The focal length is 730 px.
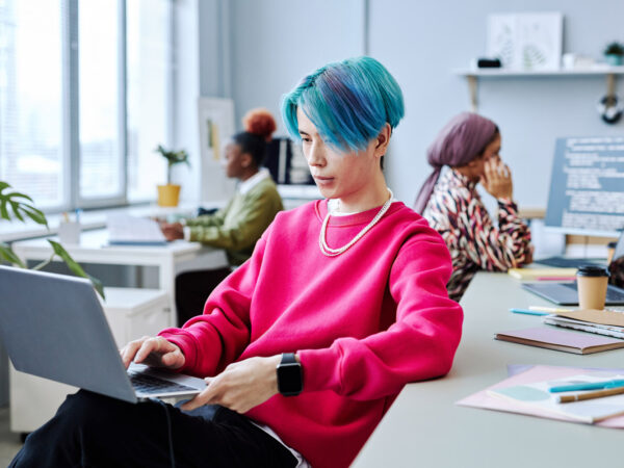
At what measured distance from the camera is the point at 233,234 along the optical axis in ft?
10.7

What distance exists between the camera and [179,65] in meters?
4.75

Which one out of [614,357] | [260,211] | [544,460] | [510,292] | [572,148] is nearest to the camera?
[544,460]

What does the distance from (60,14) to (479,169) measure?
220 centimetres

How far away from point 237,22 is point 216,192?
1303 mm

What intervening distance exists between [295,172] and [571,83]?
188 centimetres

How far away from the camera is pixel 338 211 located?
1294mm

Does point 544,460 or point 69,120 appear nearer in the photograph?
point 544,460

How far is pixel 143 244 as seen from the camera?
2.81 m

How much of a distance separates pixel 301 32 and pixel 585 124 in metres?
2.02

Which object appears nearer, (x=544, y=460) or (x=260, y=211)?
(x=544, y=460)

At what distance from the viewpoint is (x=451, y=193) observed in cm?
219

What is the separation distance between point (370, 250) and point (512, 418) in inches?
16.1

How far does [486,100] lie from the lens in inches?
191

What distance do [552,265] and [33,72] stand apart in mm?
2346

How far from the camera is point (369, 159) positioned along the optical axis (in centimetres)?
122

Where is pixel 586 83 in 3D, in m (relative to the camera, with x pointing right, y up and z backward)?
(1.77, 0.97, -4.68)

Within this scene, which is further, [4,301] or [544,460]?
[4,301]

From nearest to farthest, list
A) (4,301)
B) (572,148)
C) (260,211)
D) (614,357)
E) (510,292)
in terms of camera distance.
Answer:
(4,301) < (614,357) < (510,292) < (572,148) < (260,211)

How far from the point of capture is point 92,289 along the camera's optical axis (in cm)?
88

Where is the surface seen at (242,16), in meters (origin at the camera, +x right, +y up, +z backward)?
(-0.49, 1.55, -5.17)

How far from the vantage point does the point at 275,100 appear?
516 centimetres

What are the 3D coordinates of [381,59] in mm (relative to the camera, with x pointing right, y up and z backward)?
(476, 1199, -4992)
